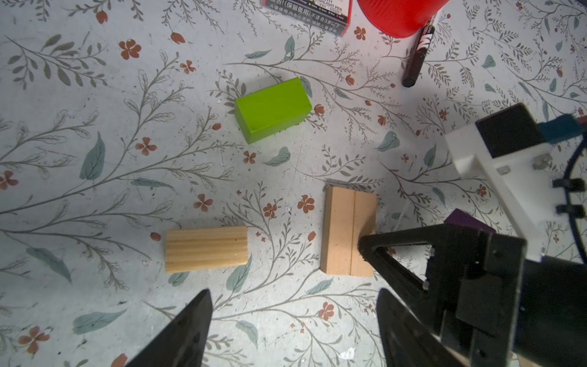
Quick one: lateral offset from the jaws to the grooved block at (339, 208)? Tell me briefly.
I'd say 4.5 cm right.

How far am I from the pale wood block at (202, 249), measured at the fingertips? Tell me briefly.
9.7 cm in a straight line.

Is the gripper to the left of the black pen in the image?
Yep

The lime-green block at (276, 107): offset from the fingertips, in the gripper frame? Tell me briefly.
Shift 1.3 cm left, 6.3 cm up and 12.2 cm forward.

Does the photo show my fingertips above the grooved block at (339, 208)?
Nope.

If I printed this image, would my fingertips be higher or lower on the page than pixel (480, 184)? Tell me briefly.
The fingertips are lower in the image.

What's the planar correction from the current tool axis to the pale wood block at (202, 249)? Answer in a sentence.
It's 7.0 cm left and 2.7 cm down in the gripper's frame.

